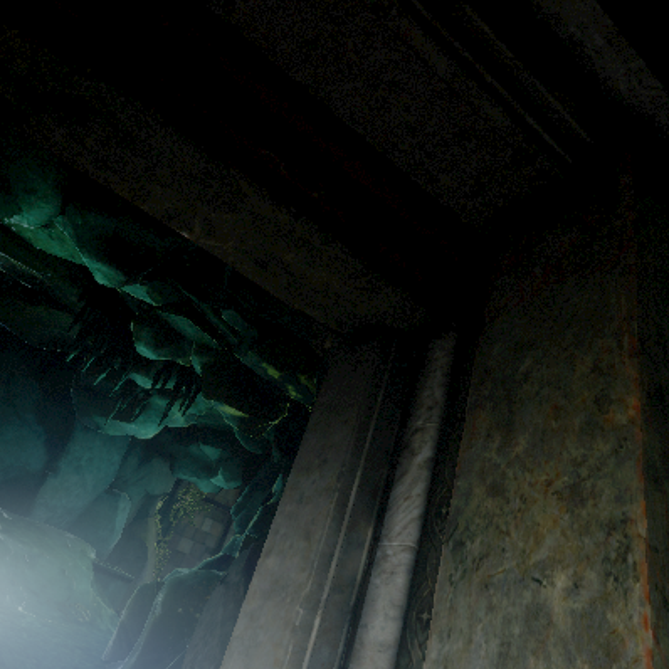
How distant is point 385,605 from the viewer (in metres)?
2.01

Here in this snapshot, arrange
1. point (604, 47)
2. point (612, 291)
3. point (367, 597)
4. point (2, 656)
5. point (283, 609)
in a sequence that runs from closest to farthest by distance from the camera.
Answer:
point (612, 291) → point (604, 47) → point (367, 597) → point (283, 609) → point (2, 656)

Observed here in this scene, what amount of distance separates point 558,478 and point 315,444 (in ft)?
5.12

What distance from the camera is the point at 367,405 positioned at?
103 inches

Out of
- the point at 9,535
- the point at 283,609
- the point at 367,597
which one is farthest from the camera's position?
the point at 9,535

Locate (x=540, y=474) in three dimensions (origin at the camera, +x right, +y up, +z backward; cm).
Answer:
(55, -37, -142)

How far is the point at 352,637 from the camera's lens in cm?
215

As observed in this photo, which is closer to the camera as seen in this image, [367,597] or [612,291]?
[612,291]

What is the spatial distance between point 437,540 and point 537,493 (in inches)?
28.0

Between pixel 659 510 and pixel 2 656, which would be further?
pixel 2 656

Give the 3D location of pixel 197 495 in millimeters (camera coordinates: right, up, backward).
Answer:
(-8500, -10077, -37250)

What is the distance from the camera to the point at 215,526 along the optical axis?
124ft

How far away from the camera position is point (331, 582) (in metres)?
2.25

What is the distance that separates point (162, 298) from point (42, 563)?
485 inches

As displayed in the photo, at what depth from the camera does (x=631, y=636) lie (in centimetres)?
107

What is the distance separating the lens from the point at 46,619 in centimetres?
1900

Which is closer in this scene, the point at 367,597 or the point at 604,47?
the point at 604,47

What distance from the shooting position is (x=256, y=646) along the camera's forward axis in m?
2.31

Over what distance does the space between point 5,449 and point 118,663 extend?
12.6m

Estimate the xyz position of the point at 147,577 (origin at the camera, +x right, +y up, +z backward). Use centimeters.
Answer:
(-986, -1292, -3227)

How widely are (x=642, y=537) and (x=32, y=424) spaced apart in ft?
90.2

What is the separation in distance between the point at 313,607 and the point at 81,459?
26606 millimetres

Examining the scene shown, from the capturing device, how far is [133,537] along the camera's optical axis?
102ft
